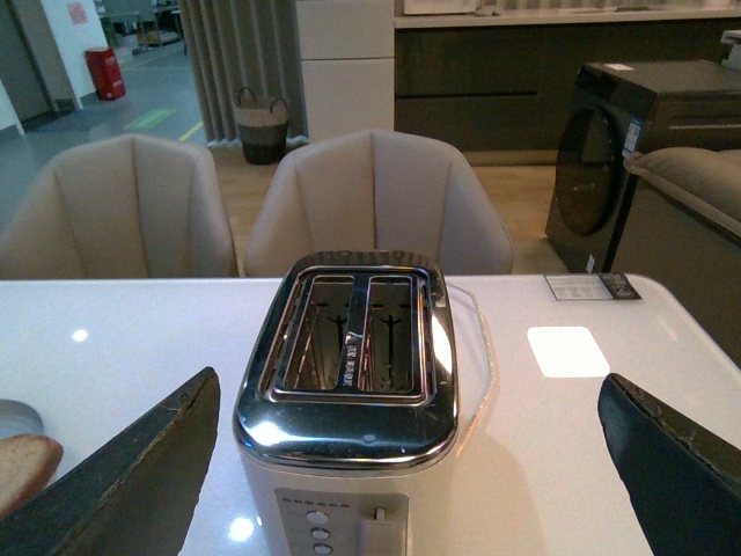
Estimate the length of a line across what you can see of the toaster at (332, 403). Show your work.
True size ≈ 14.7 cm
Endpoints: (236, 403), (457, 403)
Apparent size = 457 - 236 = 221 px
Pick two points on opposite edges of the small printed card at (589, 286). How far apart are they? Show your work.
True size ≈ 13.6 cm
Endpoints: (549, 286), (632, 286)
Apparent size = 632 - 549 = 83 px
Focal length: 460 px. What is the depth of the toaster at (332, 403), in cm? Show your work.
Depth = focal length × true size / apparent size = 460 × 14.7 / 221 = 30.6 cm
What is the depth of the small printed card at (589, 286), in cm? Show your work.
Depth = focal length × true size / apparent size = 460 × 13.6 / 83 = 75.4 cm
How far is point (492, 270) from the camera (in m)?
0.852
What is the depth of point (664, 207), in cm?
146.3
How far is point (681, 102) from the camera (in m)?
1.487
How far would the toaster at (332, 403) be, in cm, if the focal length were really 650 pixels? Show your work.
Depth = focal length × true size / apparent size = 650 × 14.7 / 221 = 43.2 cm
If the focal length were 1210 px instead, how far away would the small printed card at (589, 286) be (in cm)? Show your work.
Depth = focal length × true size / apparent size = 1210 × 13.6 / 83 = 198.3 cm
